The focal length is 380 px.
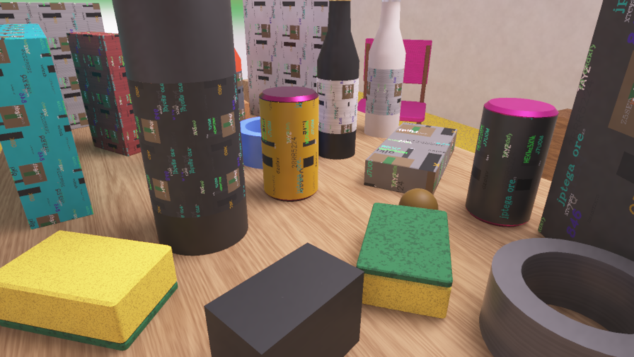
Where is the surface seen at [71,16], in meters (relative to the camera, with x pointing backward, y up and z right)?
(-0.648, 0.273, -0.414)

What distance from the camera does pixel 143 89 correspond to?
0.957 feet

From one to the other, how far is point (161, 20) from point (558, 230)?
15.03 inches

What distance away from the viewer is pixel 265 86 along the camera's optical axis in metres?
0.747

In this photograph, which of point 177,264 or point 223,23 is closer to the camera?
point 223,23

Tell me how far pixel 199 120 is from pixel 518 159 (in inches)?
11.49

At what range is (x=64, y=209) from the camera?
39.8cm

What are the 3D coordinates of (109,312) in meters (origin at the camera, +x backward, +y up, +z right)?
(-0.239, -0.084, -0.130)

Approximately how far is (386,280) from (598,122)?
21.6cm

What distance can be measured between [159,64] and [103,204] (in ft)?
0.765

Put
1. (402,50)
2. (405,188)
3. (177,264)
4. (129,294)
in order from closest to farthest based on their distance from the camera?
(129,294), (177,264), (405,188), (402,50)

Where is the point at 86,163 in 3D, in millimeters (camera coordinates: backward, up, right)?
(-551, 22, -331)

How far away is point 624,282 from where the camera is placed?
25.7cm

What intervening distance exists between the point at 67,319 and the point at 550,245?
34.0cm

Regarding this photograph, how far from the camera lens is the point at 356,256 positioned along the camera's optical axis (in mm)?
351

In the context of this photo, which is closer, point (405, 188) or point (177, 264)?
point (177, 264)

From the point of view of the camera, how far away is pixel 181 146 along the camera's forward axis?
0.307 m

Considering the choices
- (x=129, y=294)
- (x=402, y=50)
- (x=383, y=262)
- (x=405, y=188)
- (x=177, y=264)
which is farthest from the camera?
(x=402, y=50)

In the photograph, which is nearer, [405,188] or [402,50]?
[405,188]

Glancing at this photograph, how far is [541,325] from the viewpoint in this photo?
21.3 centimetres

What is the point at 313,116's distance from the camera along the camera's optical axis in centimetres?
41.5

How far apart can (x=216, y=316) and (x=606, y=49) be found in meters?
0.344

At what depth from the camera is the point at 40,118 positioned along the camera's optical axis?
36.0 centimetres
